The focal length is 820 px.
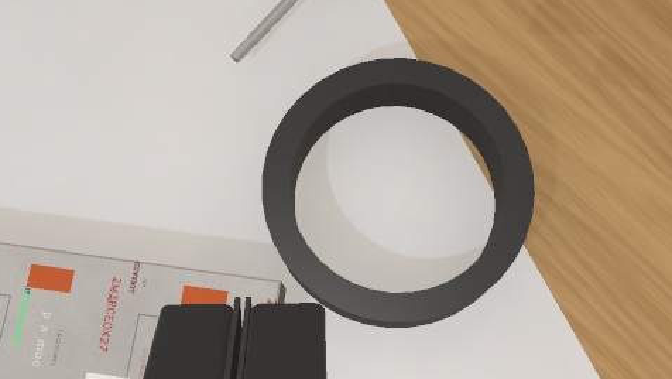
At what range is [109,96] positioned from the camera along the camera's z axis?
326 millimetres

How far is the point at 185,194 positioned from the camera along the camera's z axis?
0.316 metres

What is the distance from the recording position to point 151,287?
0.283 meters

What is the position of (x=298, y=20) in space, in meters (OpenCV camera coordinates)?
(-0.015, -0.068, 0.332)

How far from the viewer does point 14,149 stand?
1.056ft

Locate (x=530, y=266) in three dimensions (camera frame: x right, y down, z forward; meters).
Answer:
(0.072, 0.028, 0.305)

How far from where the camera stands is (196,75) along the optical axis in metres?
0.328

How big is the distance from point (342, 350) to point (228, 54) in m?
0.125

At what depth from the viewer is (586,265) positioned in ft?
1.002

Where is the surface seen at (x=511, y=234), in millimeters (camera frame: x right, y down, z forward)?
(61, 15, 284)

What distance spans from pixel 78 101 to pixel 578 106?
0.197m

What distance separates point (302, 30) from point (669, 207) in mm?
157

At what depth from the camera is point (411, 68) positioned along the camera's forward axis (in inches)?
11.82

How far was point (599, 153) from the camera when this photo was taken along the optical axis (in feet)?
1.036

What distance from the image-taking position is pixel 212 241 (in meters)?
0.311
